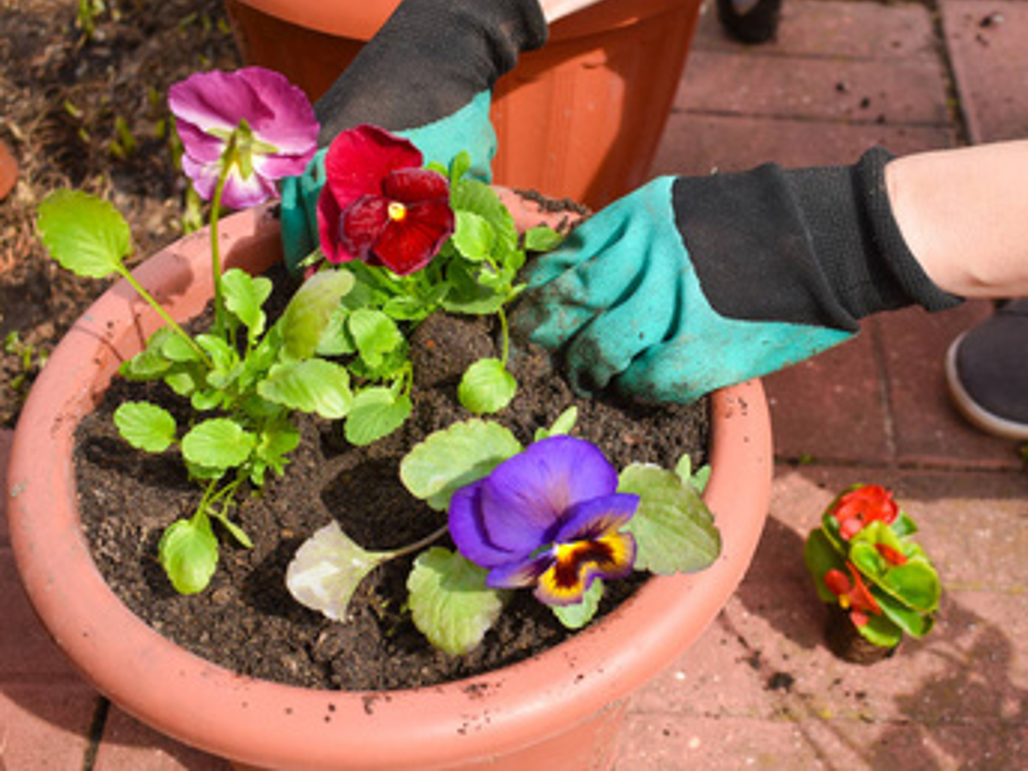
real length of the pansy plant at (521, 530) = 17 centimeters
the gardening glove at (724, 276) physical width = 9 centimeters
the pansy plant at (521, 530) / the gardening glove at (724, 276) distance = 18 centimeters
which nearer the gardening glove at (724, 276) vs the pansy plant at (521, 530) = the pansy plant
